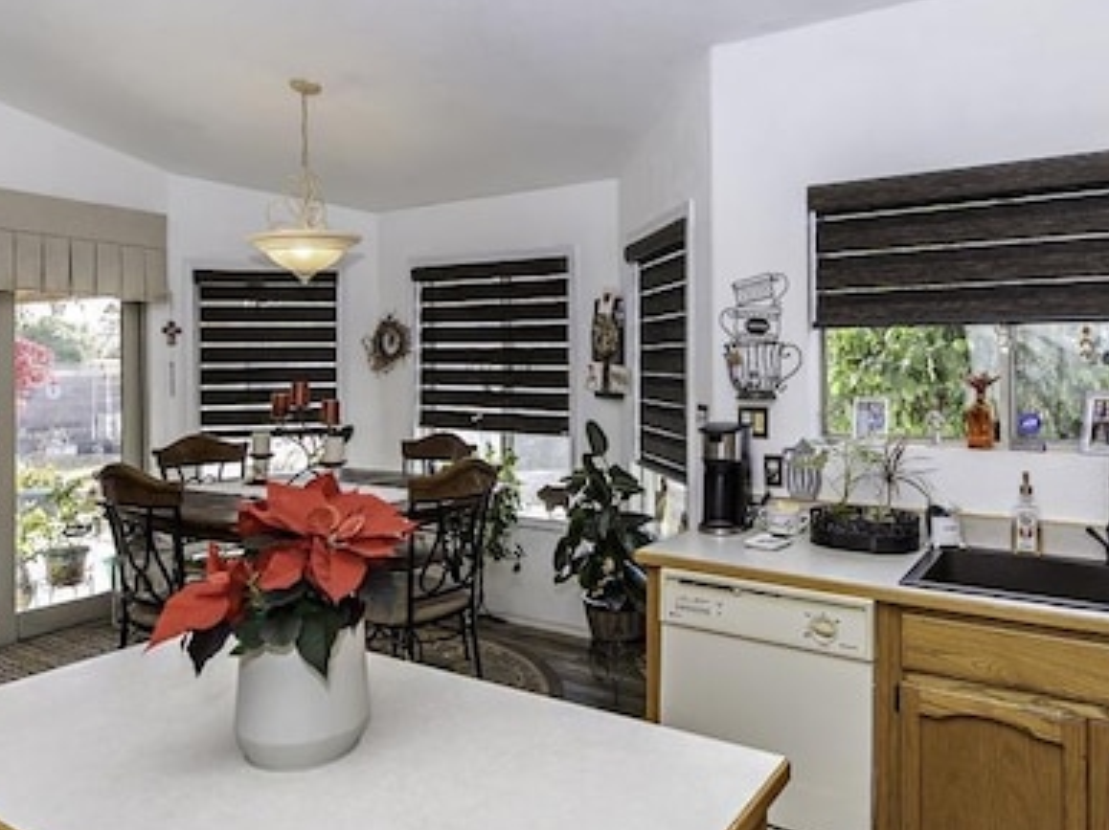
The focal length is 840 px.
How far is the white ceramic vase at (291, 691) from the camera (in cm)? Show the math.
Edges: (362, 624), (248, 761)
True size ~ 24.5 cm
Size in the image = sqrt((362 - 248)**2 + (761 - 624)**2) = 178 px
Depth = focal length * true size / size in the image = 840 * 24.5 / 178 = 115.6 cm
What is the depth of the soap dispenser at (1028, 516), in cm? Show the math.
Edges: (1026, 470), (1026, 552)
True size ~ 24.0 cm
Size in the image = 552 - 470 = 82 px
Depth = focal length * true size / size in the image = 840 * 24.0 / 82 = 245.9 cm
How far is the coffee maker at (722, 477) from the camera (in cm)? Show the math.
Edges: (725, 422), (726, 531)
True size ~ 36.9 cm
Size in the image = sqrt((726 - 725)**2 + (531 - 422)**2) = 109 px
Depth = focal length * true size / size in the image = 840 * 36.9 / 109 = 284.4 cm
